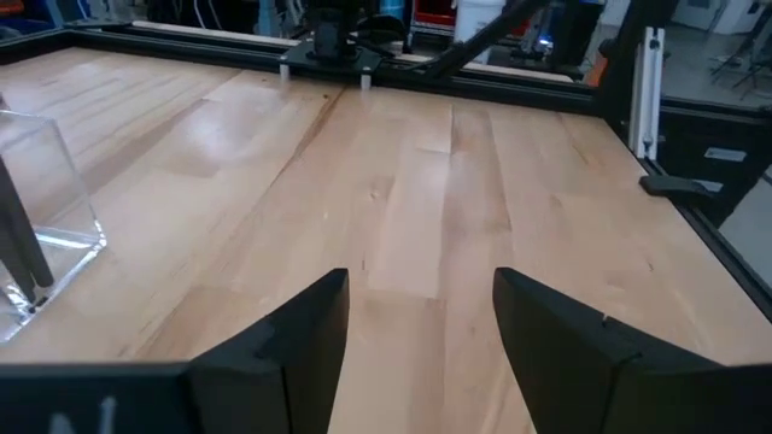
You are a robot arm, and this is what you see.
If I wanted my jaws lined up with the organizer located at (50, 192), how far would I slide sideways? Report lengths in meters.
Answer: Left by 0.247 m.
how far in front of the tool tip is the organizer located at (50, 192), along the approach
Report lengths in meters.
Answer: 0.162 m.
